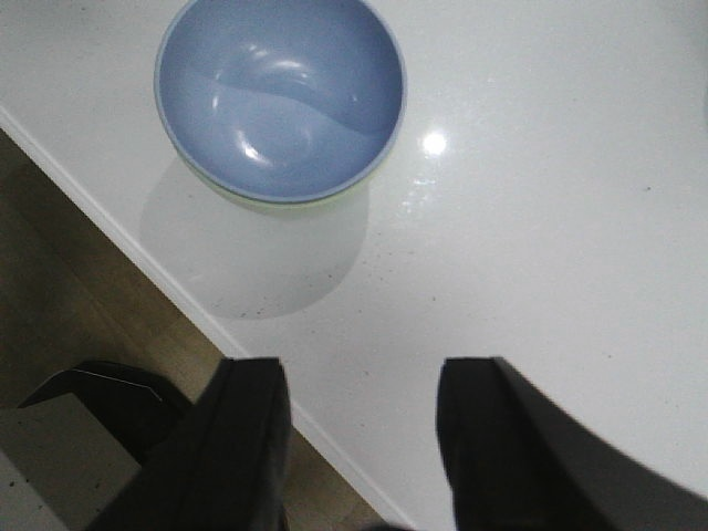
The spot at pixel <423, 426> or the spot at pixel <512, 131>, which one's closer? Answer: the spot at pixel <423, 426>
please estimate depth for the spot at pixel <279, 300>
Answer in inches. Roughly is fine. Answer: about 13 inches
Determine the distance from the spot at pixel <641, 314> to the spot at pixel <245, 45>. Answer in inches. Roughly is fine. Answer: about 11 inches
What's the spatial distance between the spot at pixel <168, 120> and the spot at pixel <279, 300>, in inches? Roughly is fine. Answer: about 5 inches
